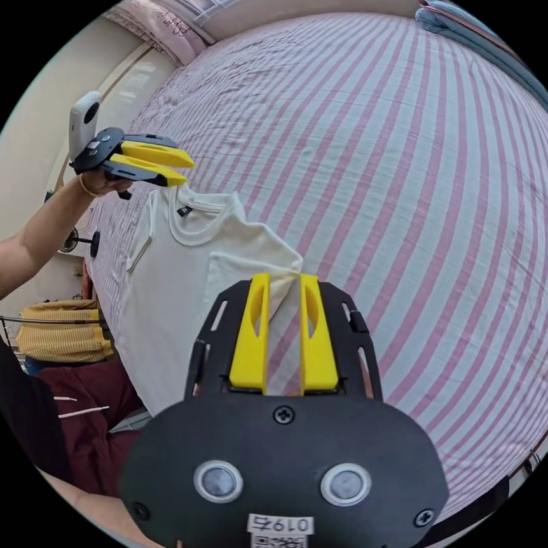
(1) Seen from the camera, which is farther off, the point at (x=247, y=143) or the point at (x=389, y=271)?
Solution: The point at (x=247, y=143)
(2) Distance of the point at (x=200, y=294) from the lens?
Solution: 35.0 centimetres
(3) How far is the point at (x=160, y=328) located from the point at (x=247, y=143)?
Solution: 50.7 centimetres
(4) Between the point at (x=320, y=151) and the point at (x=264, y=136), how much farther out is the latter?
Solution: 5.8 centimetres
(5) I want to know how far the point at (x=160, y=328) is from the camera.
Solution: 42.1 centimetres
